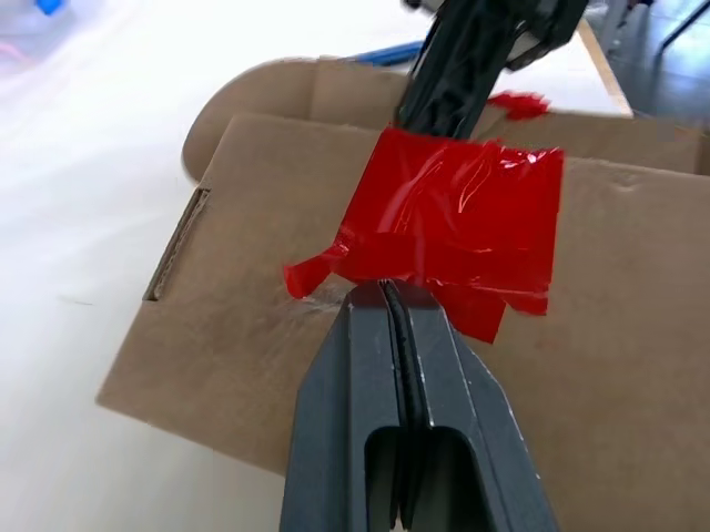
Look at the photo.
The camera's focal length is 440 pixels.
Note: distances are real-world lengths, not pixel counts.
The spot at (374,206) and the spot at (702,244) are 7.9 centimeters apart.
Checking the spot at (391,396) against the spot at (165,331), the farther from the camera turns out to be the spot at (165,331).
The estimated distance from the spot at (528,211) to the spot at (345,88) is 9.3 centimeters.
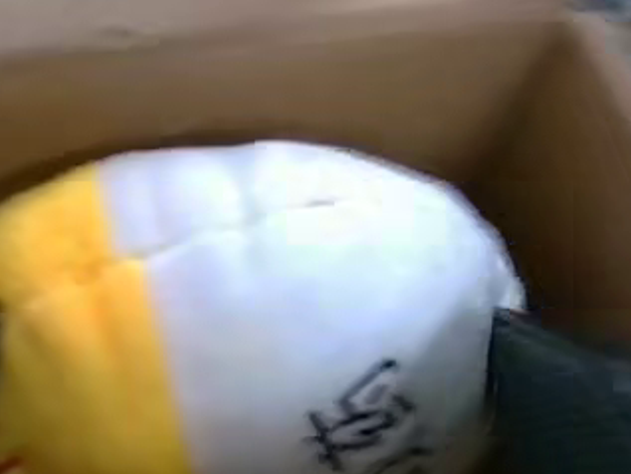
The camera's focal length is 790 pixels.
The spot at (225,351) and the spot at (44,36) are 5.3 centimeters apart.
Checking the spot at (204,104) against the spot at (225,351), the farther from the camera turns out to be the spot at (204,104).
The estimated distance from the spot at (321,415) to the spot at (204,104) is 4.8 centimeters.
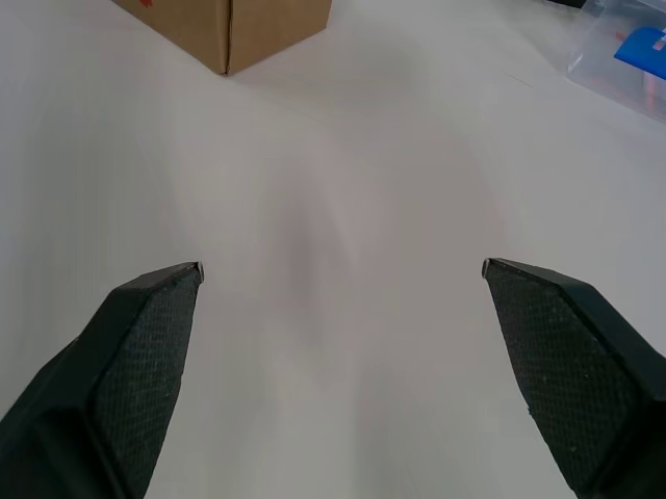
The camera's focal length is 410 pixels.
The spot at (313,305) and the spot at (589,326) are 11.8 centimeters apart.
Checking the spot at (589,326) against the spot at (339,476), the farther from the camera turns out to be the spot at (339,476).
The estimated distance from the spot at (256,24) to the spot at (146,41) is 8.1 centimeters.
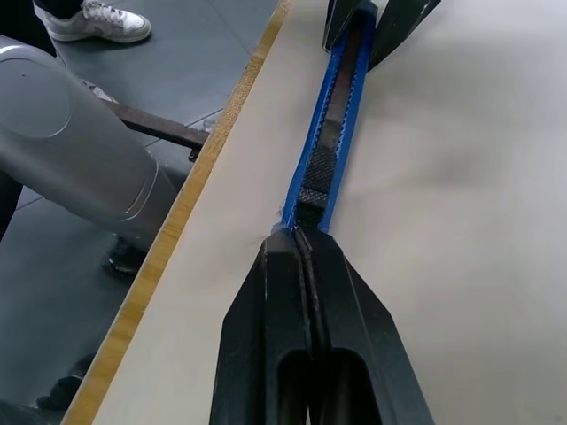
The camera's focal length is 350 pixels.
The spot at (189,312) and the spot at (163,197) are 33.5 centimeters apart.
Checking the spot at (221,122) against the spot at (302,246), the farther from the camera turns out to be the spot at (221,122).
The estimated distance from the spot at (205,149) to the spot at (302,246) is 6.7 centimeters.
